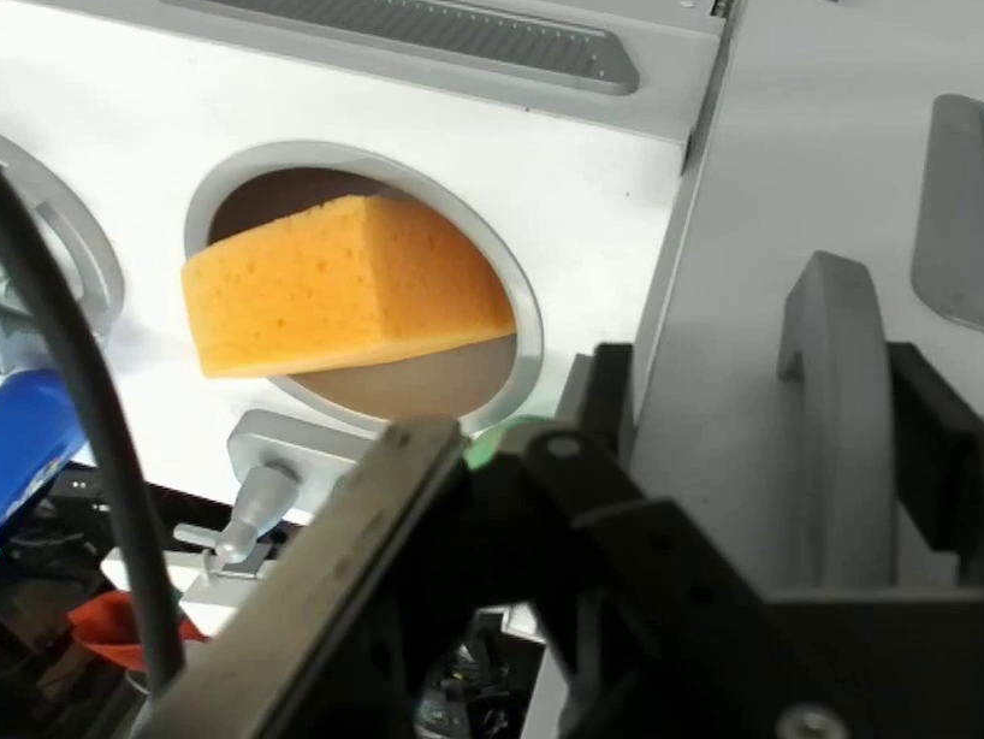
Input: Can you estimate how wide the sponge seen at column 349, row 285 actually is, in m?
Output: Maybe 0.062 m.
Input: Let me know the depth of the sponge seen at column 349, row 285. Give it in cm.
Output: It's about 32.4 cm away.
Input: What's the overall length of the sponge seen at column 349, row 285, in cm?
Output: close to 11.8 cm
